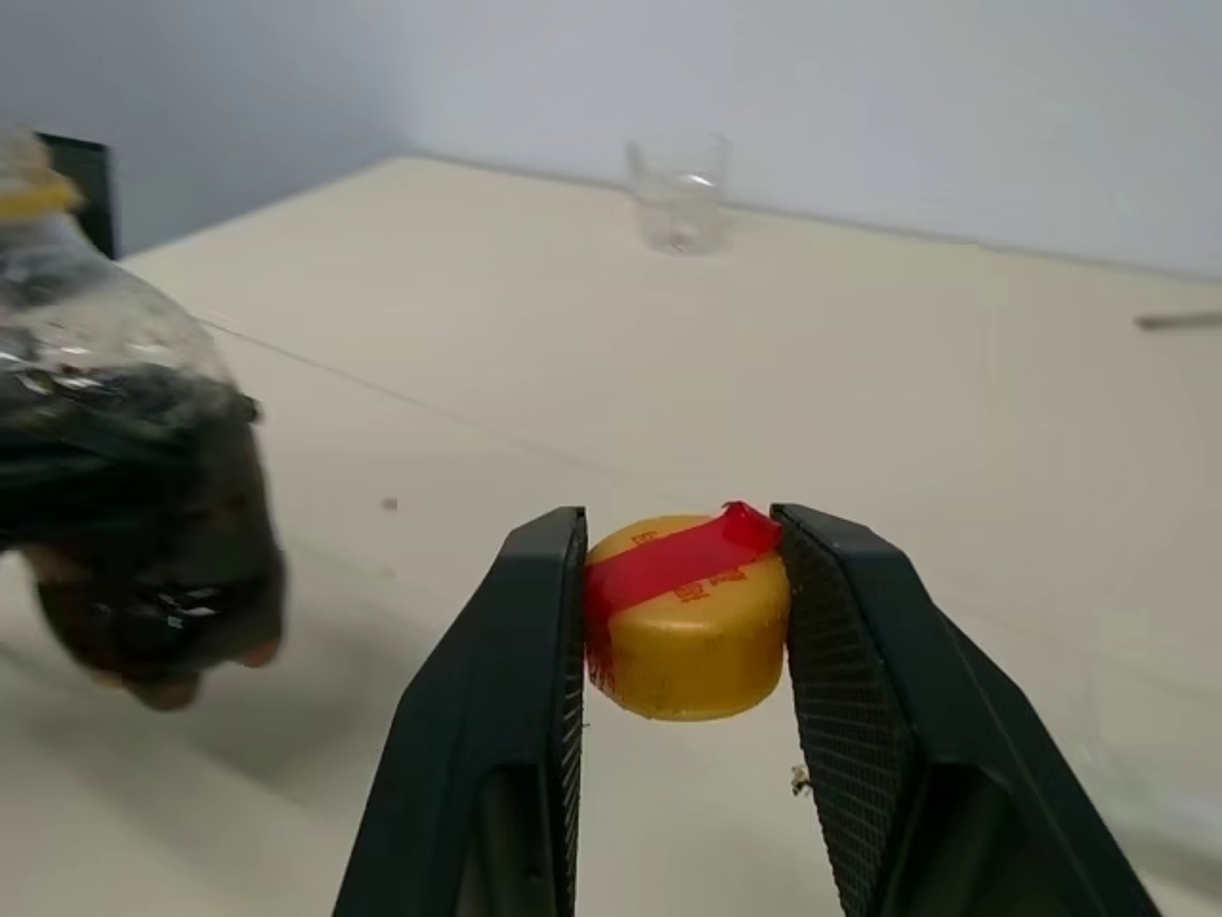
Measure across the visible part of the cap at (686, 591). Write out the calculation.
Real size ≈ 2.5 cm
Endpoints: (683, 514), (692, 721)
Apparent size = √((692 - 683)² + (721 - 514)²) = 207 px
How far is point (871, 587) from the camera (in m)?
0.073
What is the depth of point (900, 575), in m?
0.076
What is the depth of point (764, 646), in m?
0.084
